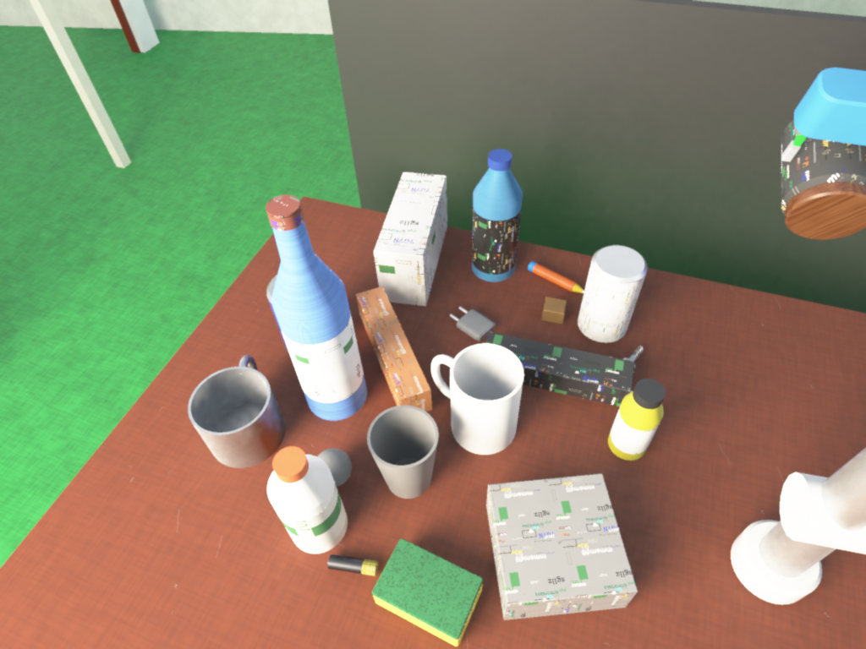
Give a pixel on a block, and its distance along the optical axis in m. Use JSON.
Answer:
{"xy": [554, 310], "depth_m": 0.793}

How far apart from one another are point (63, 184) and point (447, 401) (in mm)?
2231

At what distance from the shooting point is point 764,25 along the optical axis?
775 mm

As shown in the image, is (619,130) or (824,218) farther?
(619,130)

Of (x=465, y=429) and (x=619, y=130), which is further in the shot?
(x=619, y=130)

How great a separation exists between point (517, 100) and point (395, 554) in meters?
0.75

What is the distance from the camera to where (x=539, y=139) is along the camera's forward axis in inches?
39.89

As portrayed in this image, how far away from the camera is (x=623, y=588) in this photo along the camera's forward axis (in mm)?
528

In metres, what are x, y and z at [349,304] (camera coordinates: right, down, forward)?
(-0.121, -0.029, 0.845)

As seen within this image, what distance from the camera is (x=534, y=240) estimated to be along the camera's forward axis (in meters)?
1.18

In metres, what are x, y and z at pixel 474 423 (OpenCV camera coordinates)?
(0.045, 0.108, 0.633)

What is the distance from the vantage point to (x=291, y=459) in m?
0.52

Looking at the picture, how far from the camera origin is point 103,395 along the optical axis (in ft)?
5.29

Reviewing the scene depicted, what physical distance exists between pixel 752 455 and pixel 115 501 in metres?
0.73

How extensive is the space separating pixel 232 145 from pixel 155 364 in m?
1.14

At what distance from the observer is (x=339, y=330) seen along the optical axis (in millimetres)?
609

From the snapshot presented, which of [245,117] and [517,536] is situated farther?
[245,117]

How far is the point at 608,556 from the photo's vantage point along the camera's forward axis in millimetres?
547
